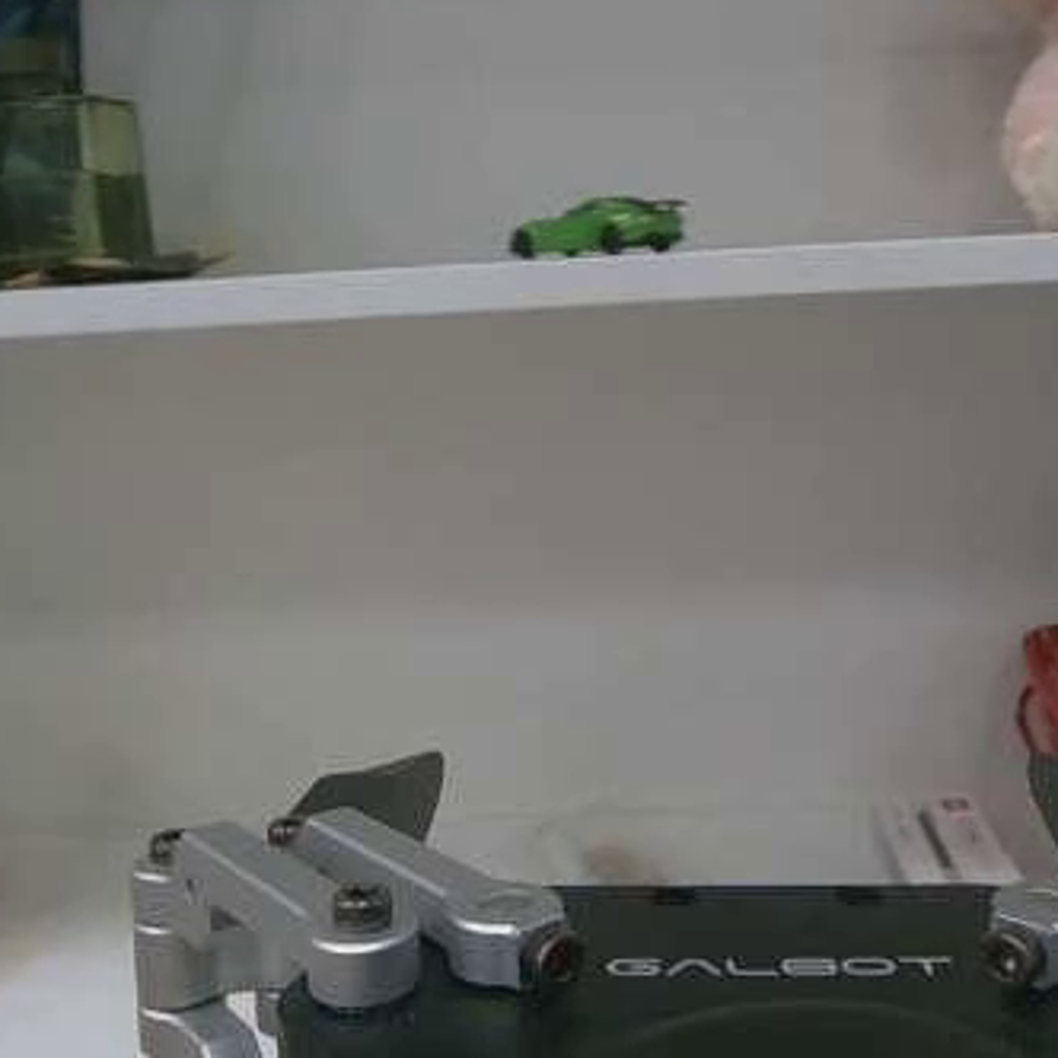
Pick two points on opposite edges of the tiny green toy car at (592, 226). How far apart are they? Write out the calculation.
Actual size ≈ 7.8 cm
Edges: (513, 232), (685, 220)
Apparent size = √((685 - 513)² + (232 - 220)²) = 172 px
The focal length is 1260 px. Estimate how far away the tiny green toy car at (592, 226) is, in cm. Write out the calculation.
Depth = focal length · actual size / apparent size = 1260 · 7.8 / 172 = 57.1 cm
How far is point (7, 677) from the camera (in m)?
0.785
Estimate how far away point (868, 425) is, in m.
0.733
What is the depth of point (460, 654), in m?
0.769
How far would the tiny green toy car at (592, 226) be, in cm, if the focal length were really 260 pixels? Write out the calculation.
Depth = focal length · actual size / apparent size = 260 · 7.8 / 172 = 11.8 cm
